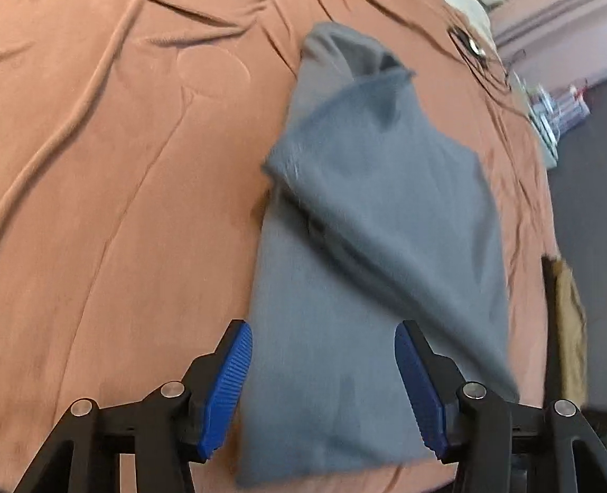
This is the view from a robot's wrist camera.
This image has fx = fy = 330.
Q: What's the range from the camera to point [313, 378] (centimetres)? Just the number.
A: 16.0
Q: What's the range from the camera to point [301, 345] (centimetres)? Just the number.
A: 16.1
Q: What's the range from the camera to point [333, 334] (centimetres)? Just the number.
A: 17.3
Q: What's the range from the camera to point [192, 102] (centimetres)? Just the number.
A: 17.6
